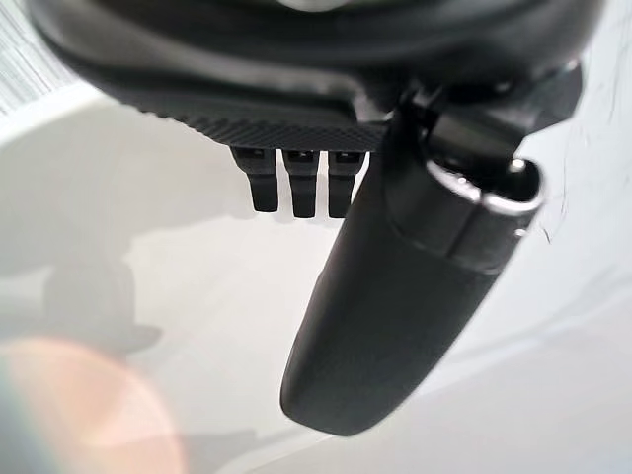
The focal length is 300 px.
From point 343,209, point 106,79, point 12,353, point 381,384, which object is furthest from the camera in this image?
point 12,353

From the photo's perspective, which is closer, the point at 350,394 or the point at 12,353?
the point at 350,394

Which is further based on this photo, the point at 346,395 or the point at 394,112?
the point at 346,395

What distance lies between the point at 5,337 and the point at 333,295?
1.162 ft

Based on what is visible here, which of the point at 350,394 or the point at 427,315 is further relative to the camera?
the point at 350,394

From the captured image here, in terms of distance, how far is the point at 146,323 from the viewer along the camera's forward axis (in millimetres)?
281

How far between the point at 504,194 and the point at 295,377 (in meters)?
0.08

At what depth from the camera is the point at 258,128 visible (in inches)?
2.69

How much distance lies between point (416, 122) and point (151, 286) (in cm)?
28.0

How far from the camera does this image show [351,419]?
0.09m

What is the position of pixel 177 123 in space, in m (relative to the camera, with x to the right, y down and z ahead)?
(-0.106, -0.087, 0.209)

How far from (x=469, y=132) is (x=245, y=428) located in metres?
0.41

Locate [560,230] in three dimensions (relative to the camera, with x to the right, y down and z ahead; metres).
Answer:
(0.238, -0.019, 0.310)

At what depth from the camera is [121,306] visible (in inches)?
10.57

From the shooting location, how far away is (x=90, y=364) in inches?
11.47

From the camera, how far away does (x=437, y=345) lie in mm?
69

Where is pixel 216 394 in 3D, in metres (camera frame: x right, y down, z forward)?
(-0.127, 0.163, 0.336)

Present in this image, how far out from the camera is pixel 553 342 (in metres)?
0.37

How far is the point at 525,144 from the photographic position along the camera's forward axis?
0.26 meters

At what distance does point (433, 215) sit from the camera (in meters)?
0.05

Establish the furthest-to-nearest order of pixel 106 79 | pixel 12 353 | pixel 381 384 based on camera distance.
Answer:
1. pixel 12 353
2. pixel 381 384
3. pixel 106 79

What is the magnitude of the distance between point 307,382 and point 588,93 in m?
0.30
